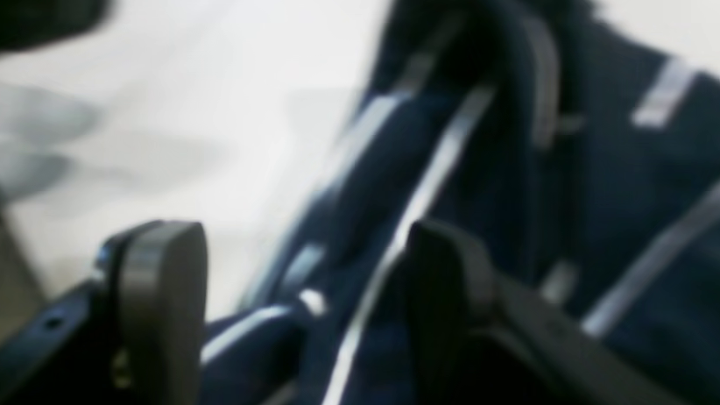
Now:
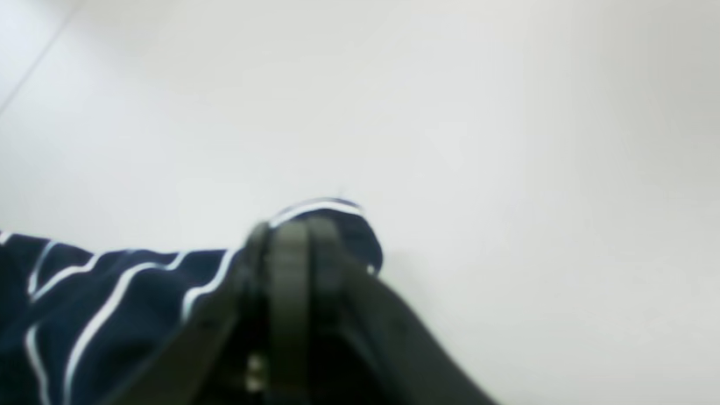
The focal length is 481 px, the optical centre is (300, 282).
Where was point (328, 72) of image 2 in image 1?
out of view
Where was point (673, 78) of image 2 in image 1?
out of view
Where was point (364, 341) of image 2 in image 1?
on the gripper
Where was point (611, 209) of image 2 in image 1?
out of view
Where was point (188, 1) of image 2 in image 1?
out of view
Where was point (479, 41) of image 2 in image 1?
out of view
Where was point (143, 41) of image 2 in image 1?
out of view
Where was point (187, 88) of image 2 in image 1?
out of view
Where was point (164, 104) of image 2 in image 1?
out of view
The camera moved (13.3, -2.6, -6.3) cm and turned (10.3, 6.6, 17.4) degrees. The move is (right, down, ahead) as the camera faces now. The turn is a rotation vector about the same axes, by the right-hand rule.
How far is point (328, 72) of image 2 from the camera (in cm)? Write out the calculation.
In image 1: out of view, so can't triangulate
Depth by eye ≈ 25.5 cm
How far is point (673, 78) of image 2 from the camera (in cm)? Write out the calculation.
In image 1: out of view, so can't triangulate
Depth by eye ≈ 21.3 cm
